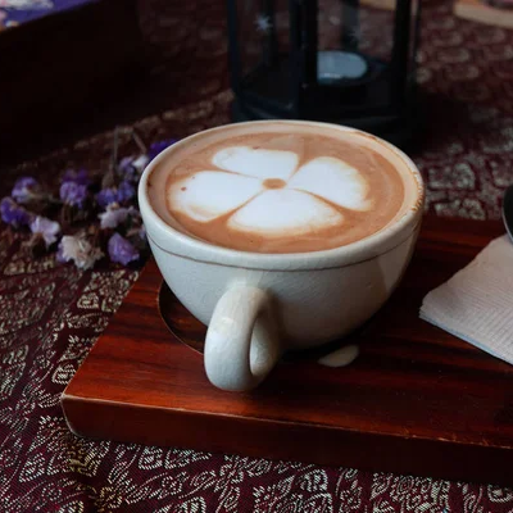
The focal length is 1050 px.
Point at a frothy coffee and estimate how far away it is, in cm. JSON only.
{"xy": [284, 190], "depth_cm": 43.7}
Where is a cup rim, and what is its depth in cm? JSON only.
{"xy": [281, 260], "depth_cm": 38.5}
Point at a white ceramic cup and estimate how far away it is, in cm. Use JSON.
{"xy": [277, 282], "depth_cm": 39.0}
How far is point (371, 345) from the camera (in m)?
0.443
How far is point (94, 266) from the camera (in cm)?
54.3
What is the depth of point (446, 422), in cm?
41.1
